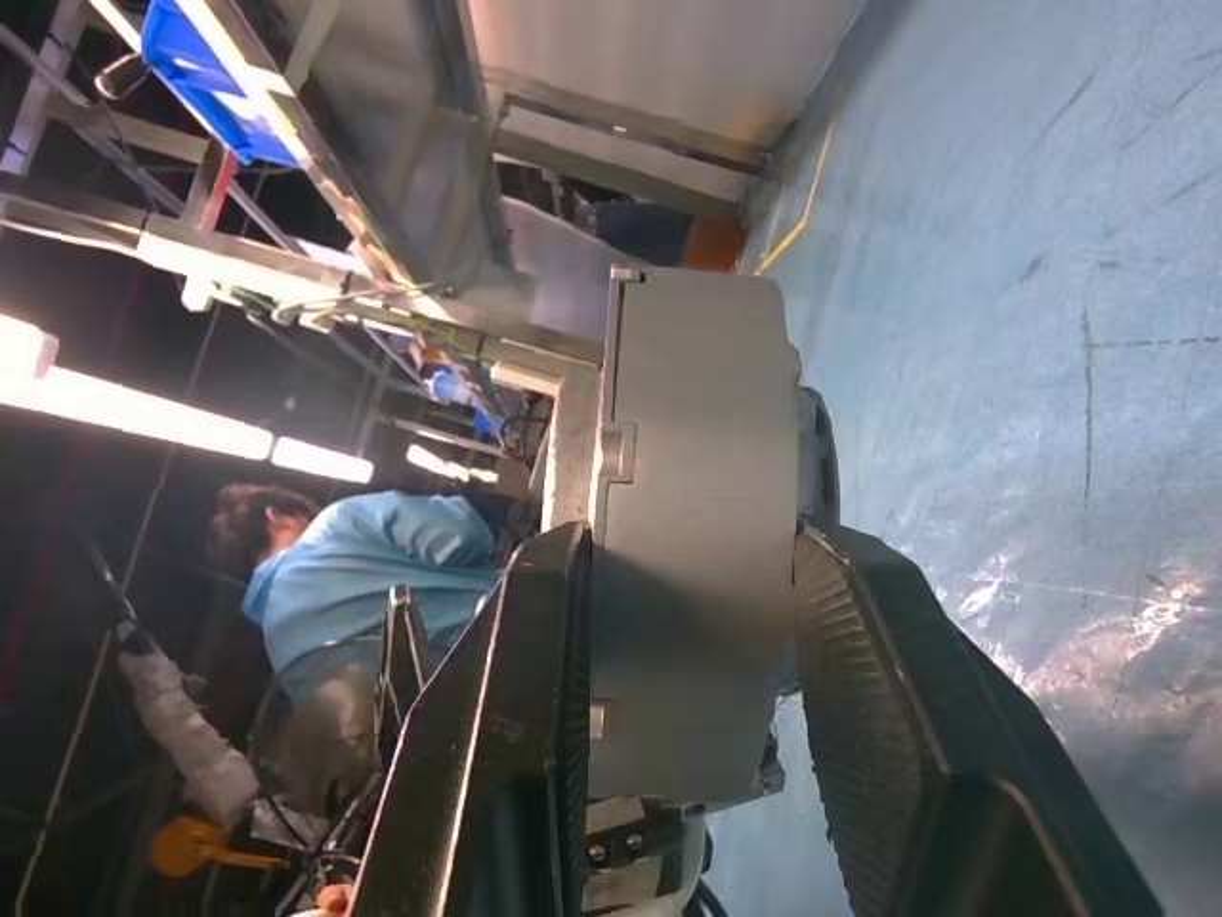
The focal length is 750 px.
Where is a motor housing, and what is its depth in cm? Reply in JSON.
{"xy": [692, 554], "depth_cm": 9.4}
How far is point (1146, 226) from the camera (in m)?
0.212
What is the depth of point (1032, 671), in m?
0.201
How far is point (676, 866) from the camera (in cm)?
19.5
